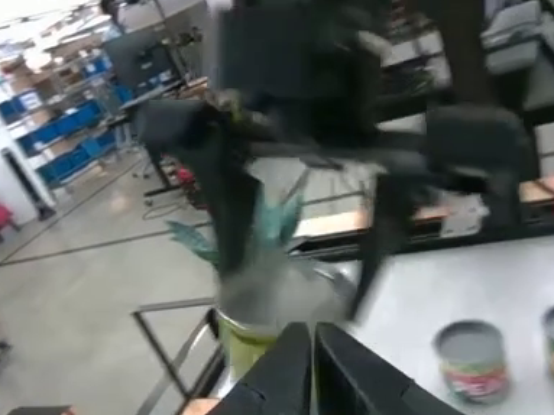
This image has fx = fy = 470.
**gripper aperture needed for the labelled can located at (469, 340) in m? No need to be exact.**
0.06 m

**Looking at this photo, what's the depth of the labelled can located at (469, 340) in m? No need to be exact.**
0.45 m

